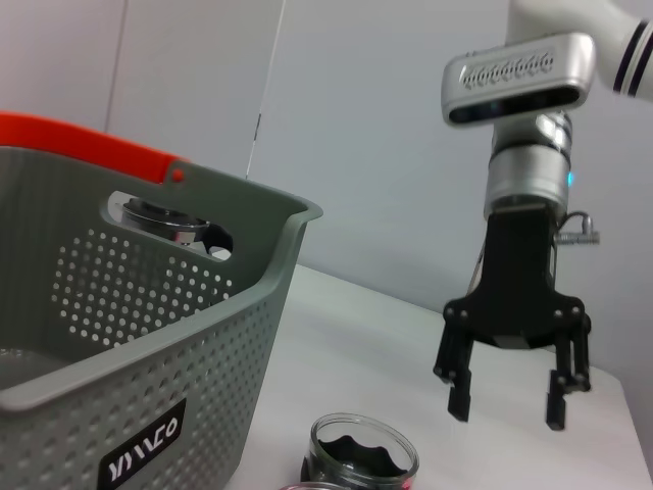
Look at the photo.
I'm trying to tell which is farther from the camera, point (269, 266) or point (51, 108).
point (51, 108)

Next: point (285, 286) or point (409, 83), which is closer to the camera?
point (285, 286)

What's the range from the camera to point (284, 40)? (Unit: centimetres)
95.5

